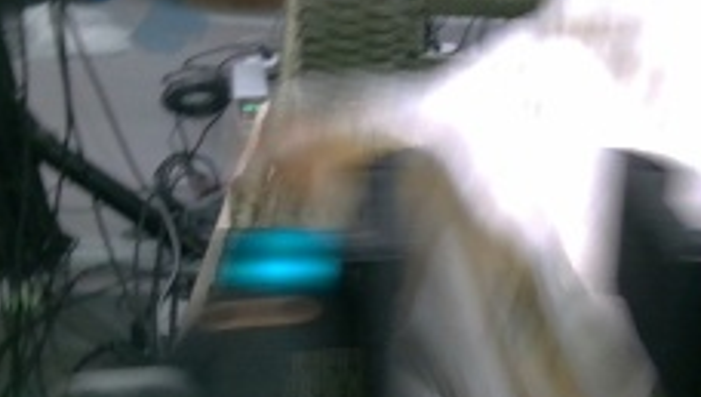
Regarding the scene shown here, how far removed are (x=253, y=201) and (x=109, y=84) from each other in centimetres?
202.1

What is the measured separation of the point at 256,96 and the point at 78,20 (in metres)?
1.166

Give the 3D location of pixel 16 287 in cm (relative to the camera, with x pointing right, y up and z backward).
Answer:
(-55.2, -14.8, -121.5)

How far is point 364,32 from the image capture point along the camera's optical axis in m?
0.450

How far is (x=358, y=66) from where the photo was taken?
462 millimetres

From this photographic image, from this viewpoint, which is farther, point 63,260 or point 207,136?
point 207,136

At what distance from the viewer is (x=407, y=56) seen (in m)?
0.459

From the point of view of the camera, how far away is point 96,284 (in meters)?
1.362

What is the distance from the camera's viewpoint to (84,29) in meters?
2.434

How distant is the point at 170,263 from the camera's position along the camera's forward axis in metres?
1.385

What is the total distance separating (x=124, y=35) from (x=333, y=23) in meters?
2.155

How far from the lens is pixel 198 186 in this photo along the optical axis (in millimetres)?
1633

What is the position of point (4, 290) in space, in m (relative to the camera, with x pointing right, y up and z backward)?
(-0.569, -0.152, -1.210)

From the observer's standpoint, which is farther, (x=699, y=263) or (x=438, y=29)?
(x=438, y=29)

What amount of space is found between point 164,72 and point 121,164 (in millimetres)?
539

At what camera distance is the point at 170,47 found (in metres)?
2.357

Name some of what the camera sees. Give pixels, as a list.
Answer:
- blurred towel (594, 93)

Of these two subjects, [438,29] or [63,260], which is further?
[63,260]
